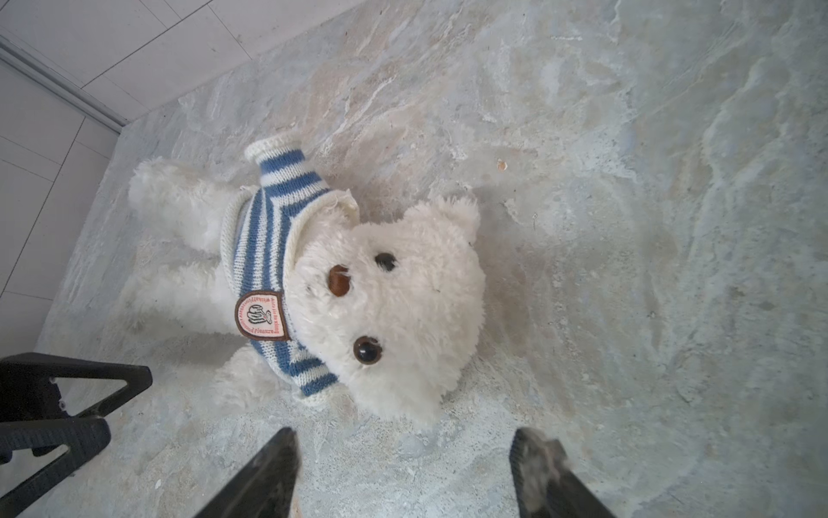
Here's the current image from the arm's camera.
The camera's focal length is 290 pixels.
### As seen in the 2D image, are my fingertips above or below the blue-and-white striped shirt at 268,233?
below

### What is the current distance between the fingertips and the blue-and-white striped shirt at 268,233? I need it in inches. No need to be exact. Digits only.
6

